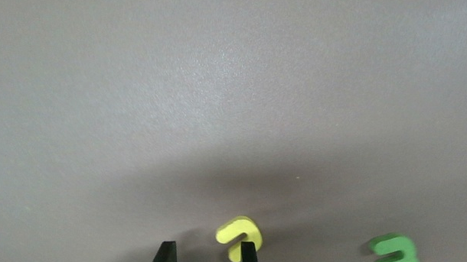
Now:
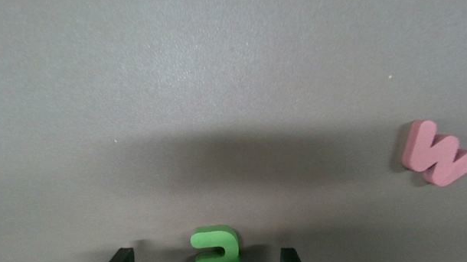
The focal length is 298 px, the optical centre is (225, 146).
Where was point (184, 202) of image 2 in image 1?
[359, 218]
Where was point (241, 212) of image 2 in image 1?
[407, 219]
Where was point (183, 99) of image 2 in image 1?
[348, 135]
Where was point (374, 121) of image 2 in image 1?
out of view
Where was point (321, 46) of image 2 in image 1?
[450, 77]
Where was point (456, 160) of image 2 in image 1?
out of view
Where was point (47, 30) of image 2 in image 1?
[234, 97]
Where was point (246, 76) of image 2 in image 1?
[395, 109]
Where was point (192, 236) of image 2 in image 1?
[375, 245]
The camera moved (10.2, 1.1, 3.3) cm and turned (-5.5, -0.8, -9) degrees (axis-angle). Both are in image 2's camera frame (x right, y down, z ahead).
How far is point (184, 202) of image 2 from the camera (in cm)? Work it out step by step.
In image 1: (359, 218)
Lens distortion: small
Without the rotation = (359, 218) rotated by (5.5, 0.8, 9) degrees = (351, 209)
Parallax in x = 351 - 184 = 167 px
Pixels from centre = 351 - 225 = 126 px
Depth = (focal length * move right - pixels from centre * move ahead) / parallax = (298 * 10.2 - 126 * 3.3) / 167 = (3039.6 - 415.8) / 167 = 2623.8 / 167 = 15.7 cm
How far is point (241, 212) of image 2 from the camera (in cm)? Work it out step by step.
In image 1: (407, 219)
Lens distortion: small
Without the rotation = (407, 219) rotated by (5.5, 0.8, 9) degrees = (397, 217)
Parallax in x = 397 - 241 = 156 px
Pixels from centre = 397 - 225 = 172 px
Depth = (focal length * move right - pixels from centre * move ahead) / parallax = (298 * 10.2 - 172 * 3.3) / 156 = (3039.6 - 567.6) / 156 = 2472 / 156 = 15.8 cm
